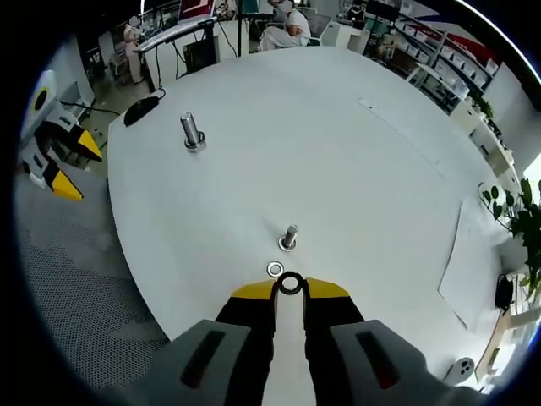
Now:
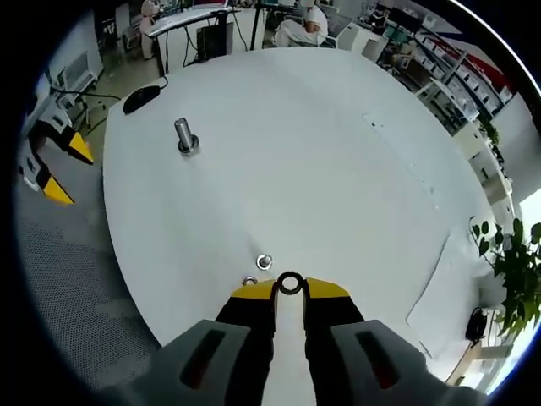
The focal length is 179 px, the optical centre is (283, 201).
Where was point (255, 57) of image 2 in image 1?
[247, 60]
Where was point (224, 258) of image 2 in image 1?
[243, 246]
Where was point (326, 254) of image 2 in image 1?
[348, 230]
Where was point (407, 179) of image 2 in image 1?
[412, 154]
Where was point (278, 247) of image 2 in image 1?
[298, 228]
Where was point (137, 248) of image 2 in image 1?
[148, 248]
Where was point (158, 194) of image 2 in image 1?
[167, 192]
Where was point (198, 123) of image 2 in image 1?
[201, 122]
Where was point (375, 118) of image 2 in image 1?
[372, 102]
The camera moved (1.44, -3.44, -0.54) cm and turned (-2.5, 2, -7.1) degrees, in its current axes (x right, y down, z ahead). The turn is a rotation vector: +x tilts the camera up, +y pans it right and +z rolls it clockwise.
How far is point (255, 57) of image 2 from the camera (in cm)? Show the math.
In image 1: (247, 60)
Lens distortion: too large to triangulate
Estimated depth: about 43.7 cm
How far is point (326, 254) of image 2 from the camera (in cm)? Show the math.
In image 1: (348, 230)
Lens distortion: small
Without the rotation = (348, 230) rotated by (2.5, -2, 7.1) degrees = (337, 229)
Disparity in y = 229 - 254 = -25 px
Pixels from centre = 229 - 201 = 28 px
Depth = (focal length * move down - pixels from centre * move ahead) / disparity = (179 * (-3.44) - 28 * (-0.54)) / (-25) = (-615.76 - (-15.12)) / (-25) = -600.64 / (-25) = 24.0 cm
